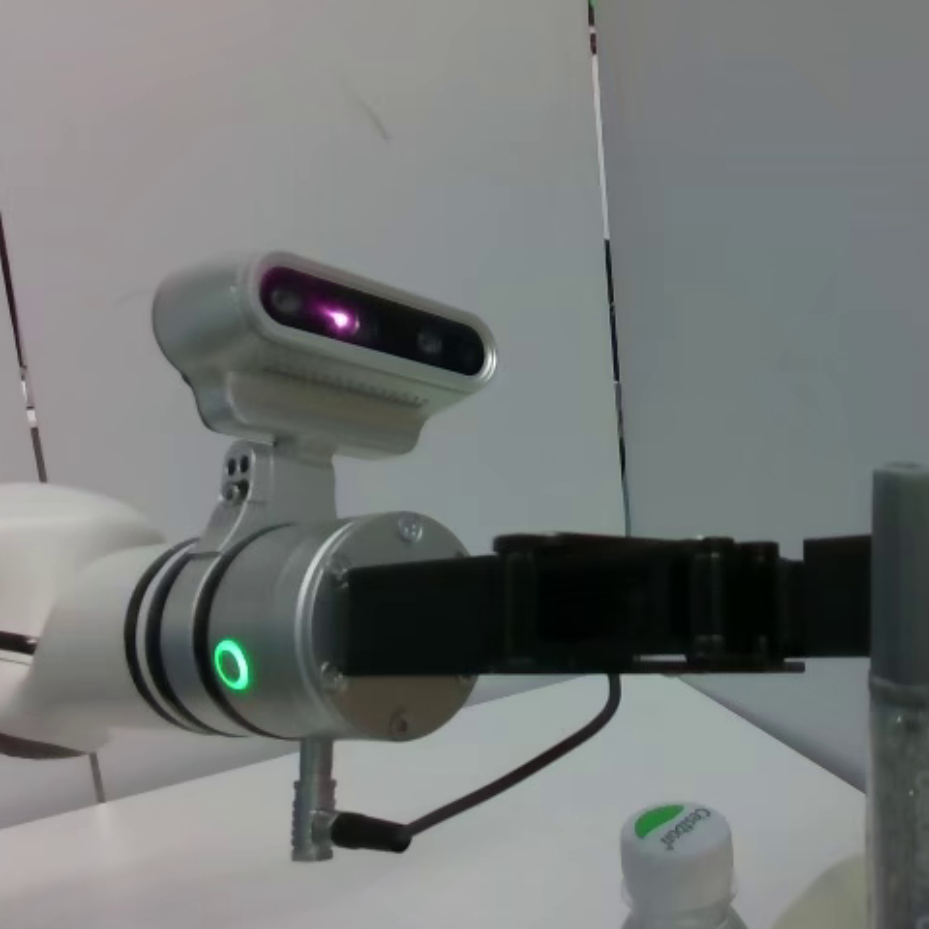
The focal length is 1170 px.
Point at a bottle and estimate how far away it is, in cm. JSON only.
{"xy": [676, 856], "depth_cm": 32.4}
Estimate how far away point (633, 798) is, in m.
0.73
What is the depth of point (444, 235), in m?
0.83
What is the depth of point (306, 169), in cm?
78.0
